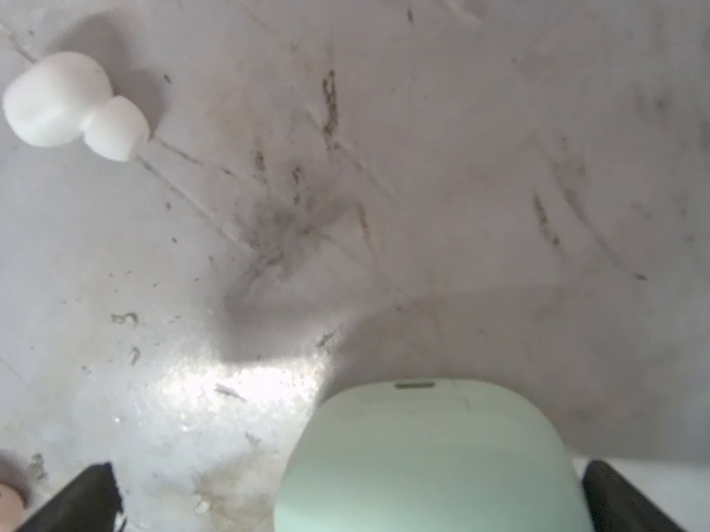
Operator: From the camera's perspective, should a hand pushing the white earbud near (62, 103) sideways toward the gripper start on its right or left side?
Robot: left
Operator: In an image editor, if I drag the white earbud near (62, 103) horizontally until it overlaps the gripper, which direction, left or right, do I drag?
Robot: right
